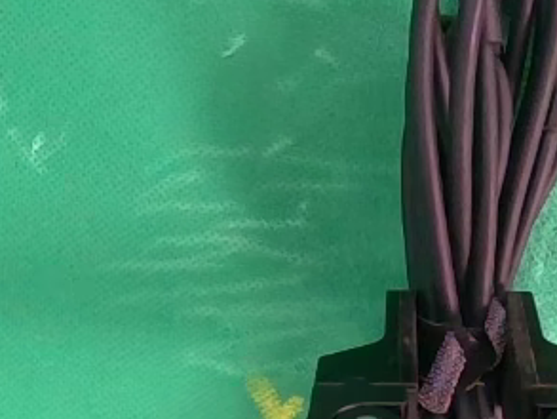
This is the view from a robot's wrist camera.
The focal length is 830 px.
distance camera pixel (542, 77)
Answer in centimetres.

~14.4 centimetres

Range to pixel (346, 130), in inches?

~7.0 inches

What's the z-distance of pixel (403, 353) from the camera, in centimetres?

~13.9 centimetres

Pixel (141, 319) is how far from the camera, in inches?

~7.6 inches

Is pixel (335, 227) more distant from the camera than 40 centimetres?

No

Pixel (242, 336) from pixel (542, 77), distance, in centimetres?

~8.8 centimetres

